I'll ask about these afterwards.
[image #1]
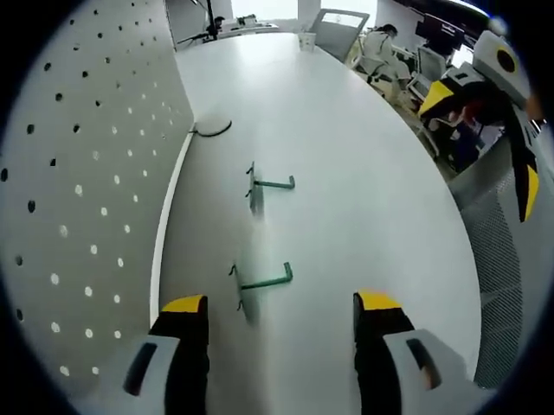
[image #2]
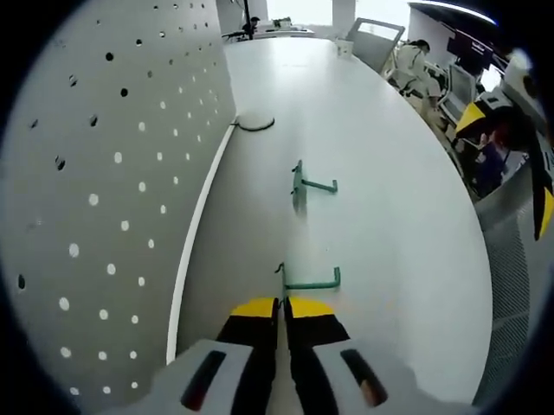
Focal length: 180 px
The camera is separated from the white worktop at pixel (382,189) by 6.6 inches.
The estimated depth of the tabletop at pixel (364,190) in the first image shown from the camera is 6.7 inches.
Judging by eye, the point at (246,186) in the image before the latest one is 6.9 inches from the camera.
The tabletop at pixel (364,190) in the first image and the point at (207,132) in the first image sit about 8.3 inches from each other.
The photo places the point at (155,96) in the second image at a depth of 3.2 inches.
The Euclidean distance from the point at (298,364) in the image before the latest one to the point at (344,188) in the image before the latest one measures 6.4 inches.
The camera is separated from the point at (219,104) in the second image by 7.1 inches.
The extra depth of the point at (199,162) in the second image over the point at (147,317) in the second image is 3.0 inches.
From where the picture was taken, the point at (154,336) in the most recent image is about 3.3 inches away.
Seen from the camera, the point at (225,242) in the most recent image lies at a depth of 5.9 inches.
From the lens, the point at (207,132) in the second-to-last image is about 8.7 inches away.
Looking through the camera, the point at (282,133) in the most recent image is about 8.7 inches away.
